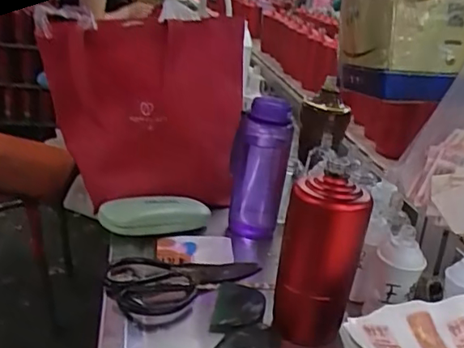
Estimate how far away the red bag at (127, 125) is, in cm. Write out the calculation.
Edge pixels: (38, 50), (243, 50)
Real size: about 30.0 cm
Size in pixels = 243 - 38 = 205 px
Focal length: about 560 px
Depth = focal length * real size / size in pixels = 560 * 30.0 / 205 = 82.0 cm
